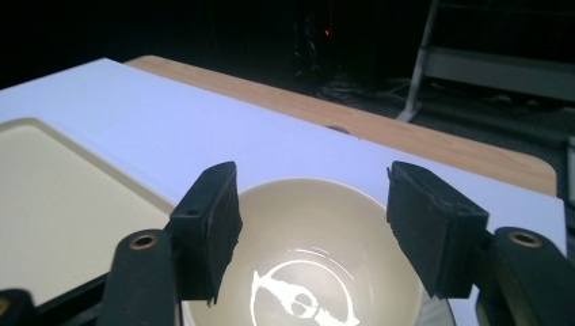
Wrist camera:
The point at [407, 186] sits 3.5 inches from the camera.
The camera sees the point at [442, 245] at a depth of 2.8 inches.
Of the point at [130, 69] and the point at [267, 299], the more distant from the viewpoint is the point at [130, 69].
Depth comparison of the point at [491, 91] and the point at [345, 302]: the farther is the point at [491, 91].
